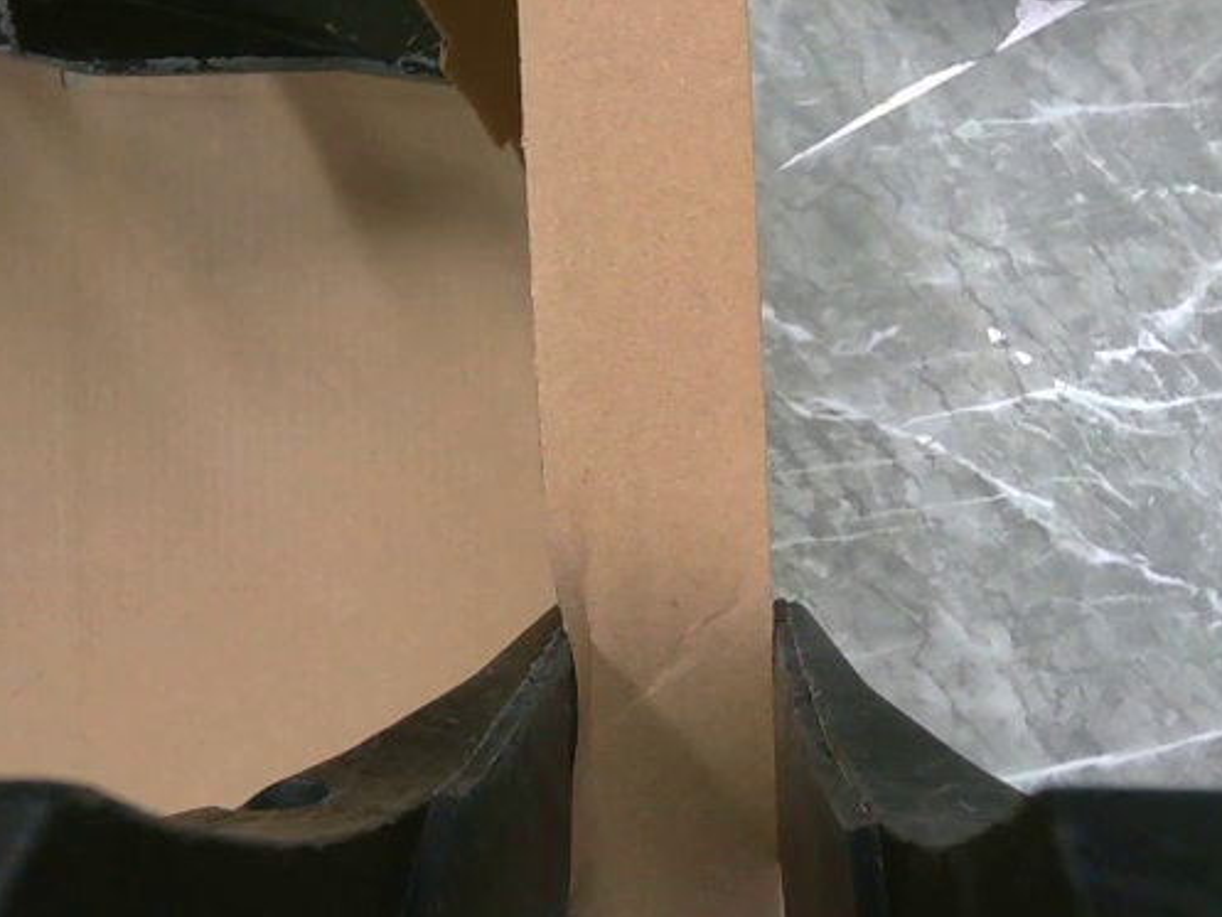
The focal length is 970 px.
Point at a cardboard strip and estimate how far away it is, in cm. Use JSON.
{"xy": [633, 6], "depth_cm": 12.1}
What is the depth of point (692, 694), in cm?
12.6
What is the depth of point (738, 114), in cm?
12.4
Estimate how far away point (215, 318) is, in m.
0.24
